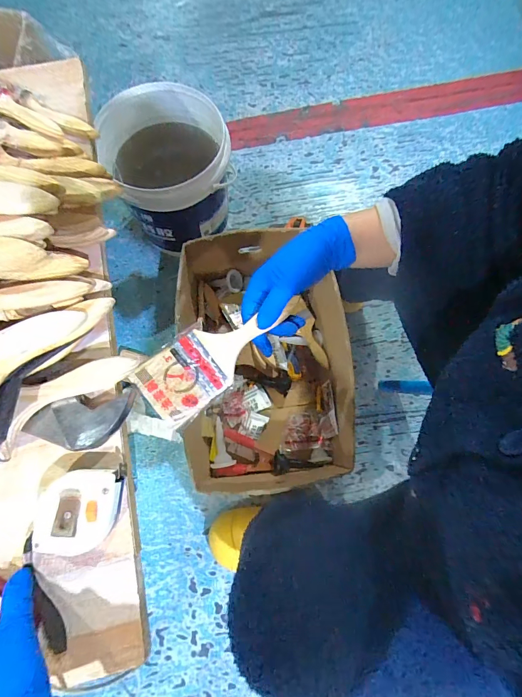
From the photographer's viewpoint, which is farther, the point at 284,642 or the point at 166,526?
the point at 166,526

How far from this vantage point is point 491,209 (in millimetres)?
324

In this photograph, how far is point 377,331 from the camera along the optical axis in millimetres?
834

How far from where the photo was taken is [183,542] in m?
0.726

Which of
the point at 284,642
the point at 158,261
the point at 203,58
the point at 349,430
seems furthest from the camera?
the point at 203,58

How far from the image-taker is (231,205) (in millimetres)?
921

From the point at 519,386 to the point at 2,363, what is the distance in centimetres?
37.4

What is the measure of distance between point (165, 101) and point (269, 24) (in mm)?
687

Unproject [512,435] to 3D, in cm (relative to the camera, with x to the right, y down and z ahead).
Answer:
(16.1, 5.6, 22.5)

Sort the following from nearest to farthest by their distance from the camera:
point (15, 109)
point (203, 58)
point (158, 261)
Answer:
point (15, 109) → point (158, 261) → point (203, 58)

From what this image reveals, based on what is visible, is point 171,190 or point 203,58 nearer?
point 171,190

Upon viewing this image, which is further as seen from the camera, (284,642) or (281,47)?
(281,47)

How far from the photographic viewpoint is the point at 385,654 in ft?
0.990

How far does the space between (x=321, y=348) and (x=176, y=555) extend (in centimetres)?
52.1

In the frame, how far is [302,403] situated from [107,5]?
1.522 metres

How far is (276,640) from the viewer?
1.019ft

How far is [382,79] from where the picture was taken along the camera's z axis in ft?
3.351

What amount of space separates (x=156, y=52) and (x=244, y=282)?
2.860 feet

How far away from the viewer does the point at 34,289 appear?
0.921 ft

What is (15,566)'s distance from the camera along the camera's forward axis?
11.82 inches

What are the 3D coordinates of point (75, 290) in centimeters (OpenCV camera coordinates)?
(-15.5, -4.8, 29.4)

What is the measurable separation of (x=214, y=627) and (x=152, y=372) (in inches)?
24.91

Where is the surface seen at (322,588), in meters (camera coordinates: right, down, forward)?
(0.058, 0.226, 0.331)
